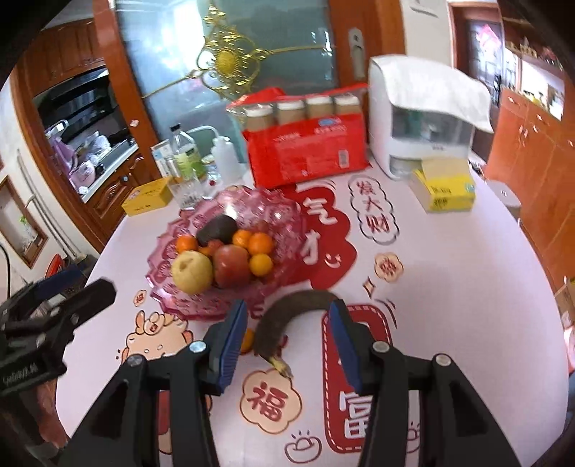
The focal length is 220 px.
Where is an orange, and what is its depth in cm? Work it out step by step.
Position in the image: (260, 244)
Edge pixels: (248, 244), (273, 242)
Span in the image = sqrt((273 - 248)^2 + (244 - 242)^2) = 25 px
True span: about 4.0 cm
Distance = focal length * true span / span in the image = 220 * 4.0 / 25 = 35.2 cm
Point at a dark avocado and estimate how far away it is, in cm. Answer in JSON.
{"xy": [222, 227], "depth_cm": 36.9}
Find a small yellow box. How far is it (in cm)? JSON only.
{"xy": [154, 195], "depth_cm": 53.5}
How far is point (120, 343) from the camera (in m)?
0.299
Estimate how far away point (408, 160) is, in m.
0.413
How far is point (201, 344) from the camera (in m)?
0.078
